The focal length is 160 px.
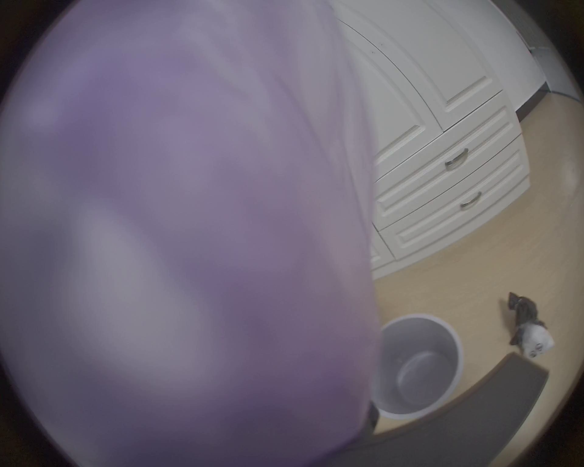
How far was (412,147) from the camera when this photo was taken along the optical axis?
1.295 ft

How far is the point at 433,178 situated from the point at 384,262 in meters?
0.414

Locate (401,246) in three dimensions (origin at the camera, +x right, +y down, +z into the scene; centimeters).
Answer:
(46.9, 5.5, 59.4)

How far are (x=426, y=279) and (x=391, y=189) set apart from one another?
0.406m

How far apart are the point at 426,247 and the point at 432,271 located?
105mm

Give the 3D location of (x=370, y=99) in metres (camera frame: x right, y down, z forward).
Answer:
(0.245, -0.417, 0.365)

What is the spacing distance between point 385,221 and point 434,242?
0.854 ft

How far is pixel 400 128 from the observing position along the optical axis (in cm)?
38.0

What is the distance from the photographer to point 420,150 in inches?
15.29

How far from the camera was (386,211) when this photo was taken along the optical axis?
0.541 m

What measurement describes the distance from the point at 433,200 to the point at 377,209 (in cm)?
22.1

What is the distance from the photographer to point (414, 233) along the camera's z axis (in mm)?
543

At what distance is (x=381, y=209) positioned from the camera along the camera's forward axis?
54.2 centimetres

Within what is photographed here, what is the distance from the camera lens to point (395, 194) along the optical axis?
1.629 feet

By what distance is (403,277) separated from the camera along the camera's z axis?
62.4 centimetres

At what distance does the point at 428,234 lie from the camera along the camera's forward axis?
0.522 meters

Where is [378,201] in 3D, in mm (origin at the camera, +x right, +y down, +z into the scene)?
(321, -120, 531)
